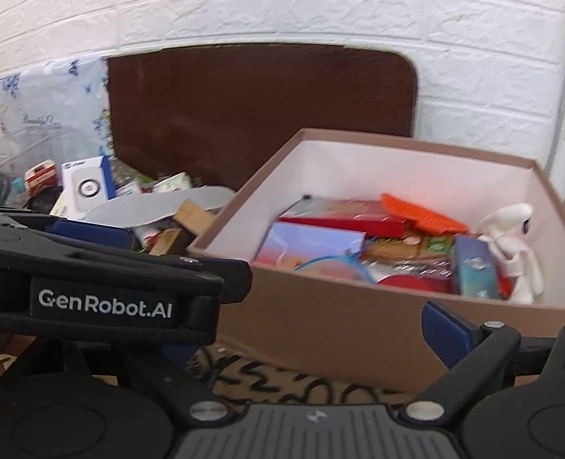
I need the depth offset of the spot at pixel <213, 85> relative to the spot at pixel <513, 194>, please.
Close to 92 mm.
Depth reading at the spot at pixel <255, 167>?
Its depth is about 520 mm.
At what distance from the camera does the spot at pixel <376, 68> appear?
That's 394 mm.
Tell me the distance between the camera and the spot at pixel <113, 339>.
Approximately 88 mm.
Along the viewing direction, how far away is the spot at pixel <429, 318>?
That's 124 mm.
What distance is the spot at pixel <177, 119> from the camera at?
528 mm or so.
